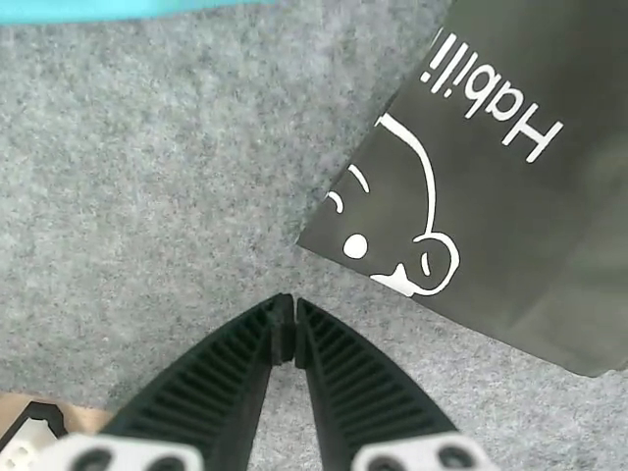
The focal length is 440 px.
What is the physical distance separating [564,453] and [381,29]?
0.849 ft

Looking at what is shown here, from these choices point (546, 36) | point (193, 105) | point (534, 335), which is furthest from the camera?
point (534, 335)

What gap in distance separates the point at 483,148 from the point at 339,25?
76mm

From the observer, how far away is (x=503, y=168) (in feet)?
0.608

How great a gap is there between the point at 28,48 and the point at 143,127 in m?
0.051

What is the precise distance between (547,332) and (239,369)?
160 mm

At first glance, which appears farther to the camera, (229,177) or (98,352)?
(98,352)

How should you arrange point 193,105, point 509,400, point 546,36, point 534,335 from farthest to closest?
point 509,400, point 534,335, point 193,105, point 546,36

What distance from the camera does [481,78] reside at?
16.6cm

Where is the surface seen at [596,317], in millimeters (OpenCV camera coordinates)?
(120, 36, 196)

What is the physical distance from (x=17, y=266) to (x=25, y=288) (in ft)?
0.038

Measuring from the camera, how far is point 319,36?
176 mm

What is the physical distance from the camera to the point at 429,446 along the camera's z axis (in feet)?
0.243

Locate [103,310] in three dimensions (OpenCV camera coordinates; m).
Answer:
(-0.106, 0.036, 0.214)

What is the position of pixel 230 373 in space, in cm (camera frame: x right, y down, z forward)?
(-2.0, 3.0, 9.6)

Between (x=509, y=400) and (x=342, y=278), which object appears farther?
(x=509, y=400)

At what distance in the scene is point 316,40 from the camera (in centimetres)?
17.7

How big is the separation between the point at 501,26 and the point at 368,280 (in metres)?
0.120

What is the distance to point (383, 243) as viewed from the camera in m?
0.192

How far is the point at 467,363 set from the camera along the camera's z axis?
0.238 meters

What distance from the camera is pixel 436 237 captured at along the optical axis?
0.195 m

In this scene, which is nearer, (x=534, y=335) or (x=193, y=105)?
(x=193, y=105)

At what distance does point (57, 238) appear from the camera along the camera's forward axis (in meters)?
0.201
